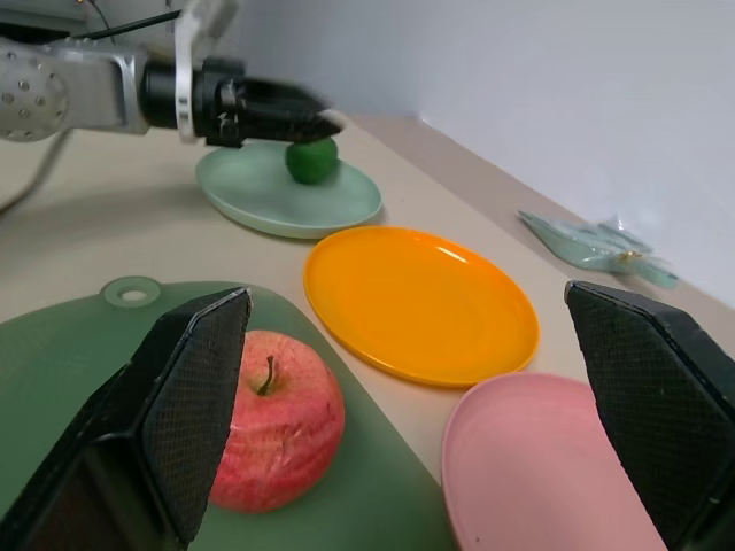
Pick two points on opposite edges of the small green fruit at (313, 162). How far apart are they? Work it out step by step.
Physical size ≈ 5.8 cm
Endpoints: (287, 167), (338, 159)
Size in the image = sqrt((338 - 287)^2 + (167 - 159)^2) = 52 px
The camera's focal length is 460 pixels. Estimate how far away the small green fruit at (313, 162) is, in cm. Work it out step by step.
Distance = focal length * physical size / size in the image = 460 * 5.8 / 52 = 51.3 cm
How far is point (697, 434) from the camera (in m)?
0.062
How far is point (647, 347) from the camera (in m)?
0.073
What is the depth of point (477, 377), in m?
0.323
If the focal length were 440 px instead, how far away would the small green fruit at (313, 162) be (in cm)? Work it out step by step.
Distance = focal length * physical size / size in the image = 440 * 5.8 / 52 = 49.1 cm
